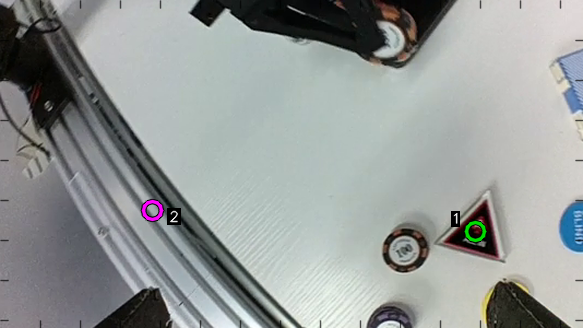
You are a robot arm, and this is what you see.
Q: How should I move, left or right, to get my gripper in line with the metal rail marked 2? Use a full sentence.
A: Compared with the jaws, the metal rail marked 2 is off to the left.
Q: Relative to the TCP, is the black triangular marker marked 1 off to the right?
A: yes
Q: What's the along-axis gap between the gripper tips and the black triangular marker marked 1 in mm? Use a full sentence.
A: Looking down the gripper's axis, the fingertips are behind the black triangular marker marked 1 by 177 millimetres.
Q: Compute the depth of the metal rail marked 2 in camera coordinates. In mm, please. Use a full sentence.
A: From where the picture was taken, the metal rail marked 2 is about 364 millimetres away.
